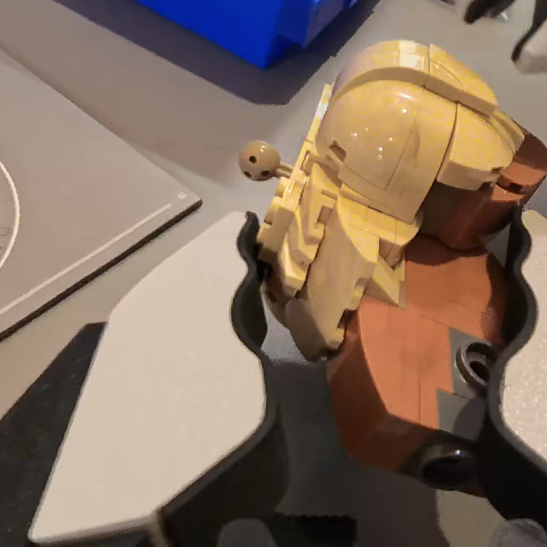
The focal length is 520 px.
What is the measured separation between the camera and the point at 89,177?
0.215m

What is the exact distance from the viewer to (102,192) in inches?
8.39

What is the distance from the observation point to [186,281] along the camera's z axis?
10.5cm

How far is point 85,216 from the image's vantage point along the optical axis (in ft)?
0.672

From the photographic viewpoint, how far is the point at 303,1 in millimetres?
240

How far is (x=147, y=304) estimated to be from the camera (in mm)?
100

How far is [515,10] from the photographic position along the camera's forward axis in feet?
1.418

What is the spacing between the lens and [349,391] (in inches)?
3.60
